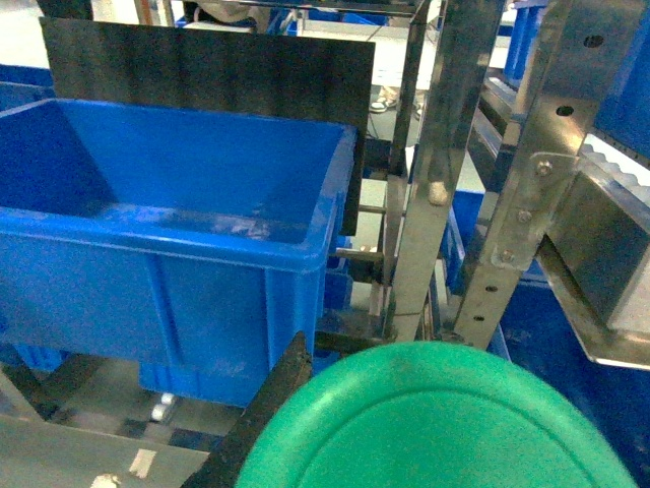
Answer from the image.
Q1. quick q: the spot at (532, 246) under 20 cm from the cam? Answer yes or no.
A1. No.

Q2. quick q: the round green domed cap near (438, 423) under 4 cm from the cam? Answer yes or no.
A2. No.

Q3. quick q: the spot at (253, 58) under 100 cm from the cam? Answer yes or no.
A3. Yes.

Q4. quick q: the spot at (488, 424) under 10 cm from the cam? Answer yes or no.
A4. Yes.

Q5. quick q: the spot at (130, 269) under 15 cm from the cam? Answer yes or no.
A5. No.

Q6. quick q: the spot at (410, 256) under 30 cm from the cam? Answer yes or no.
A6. No.

